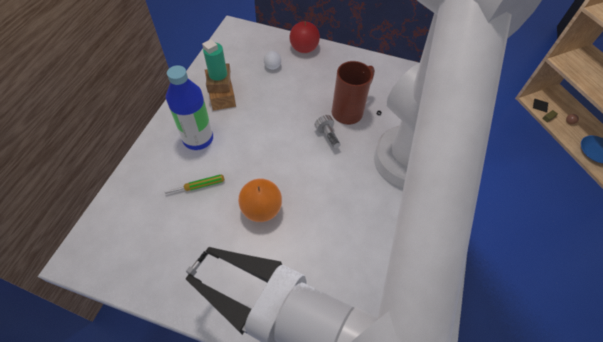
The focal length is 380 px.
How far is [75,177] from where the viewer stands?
96.8 centimetres

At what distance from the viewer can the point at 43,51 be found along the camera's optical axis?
779 millimetres

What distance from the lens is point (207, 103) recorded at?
80.5 cm

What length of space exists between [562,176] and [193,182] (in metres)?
1.567

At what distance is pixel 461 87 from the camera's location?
0.379 metres

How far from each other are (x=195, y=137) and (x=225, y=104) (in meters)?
0.117

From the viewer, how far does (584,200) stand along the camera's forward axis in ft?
5.011

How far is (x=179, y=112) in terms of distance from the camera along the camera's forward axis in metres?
0.648

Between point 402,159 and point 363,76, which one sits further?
point 363,76

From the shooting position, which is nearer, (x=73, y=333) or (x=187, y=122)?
(x=187, y=122)

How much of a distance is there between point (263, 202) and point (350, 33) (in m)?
0.709

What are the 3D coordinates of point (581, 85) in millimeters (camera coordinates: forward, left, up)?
(1523, -1116, 342)

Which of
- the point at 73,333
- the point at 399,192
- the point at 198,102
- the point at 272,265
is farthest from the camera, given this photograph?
the point at 73,333

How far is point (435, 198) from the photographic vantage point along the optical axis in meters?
0.376

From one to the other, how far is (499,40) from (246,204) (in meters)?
0.413

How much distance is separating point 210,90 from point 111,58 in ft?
1.253

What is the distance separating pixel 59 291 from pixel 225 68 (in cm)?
78.4

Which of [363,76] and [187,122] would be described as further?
[363,76]

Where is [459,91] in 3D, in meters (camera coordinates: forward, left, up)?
(0.380, -0.157, 0.079)

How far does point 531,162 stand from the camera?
1620 mm

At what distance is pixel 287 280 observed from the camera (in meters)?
0.454

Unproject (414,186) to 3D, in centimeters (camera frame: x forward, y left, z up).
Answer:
(39.2, -11.6, -1.6)

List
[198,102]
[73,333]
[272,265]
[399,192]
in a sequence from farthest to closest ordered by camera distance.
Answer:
[73,333] > [399,192] > [198,102] > [272,265]
